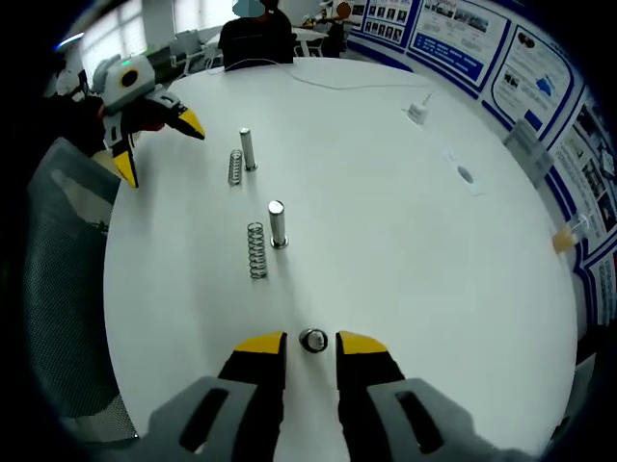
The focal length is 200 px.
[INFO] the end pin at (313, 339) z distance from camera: 15.5cm.
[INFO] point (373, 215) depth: 22.1cm.
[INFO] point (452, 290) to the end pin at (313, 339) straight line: 16.6cm.
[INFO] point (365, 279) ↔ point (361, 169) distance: 14.7cm.
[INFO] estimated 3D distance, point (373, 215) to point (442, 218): 10.7cm.
